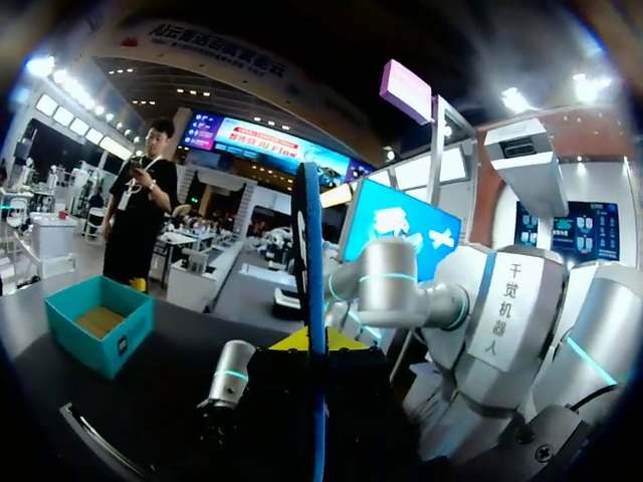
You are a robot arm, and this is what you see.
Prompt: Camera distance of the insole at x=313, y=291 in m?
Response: 0.09 metres

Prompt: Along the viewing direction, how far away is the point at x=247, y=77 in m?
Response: 3.84 metres

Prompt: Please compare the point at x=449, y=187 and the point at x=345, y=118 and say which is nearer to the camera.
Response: The point at x=449, y=187

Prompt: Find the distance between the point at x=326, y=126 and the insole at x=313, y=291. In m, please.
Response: 5.74 metres

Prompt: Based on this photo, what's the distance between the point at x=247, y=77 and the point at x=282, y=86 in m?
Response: 0.96 metres

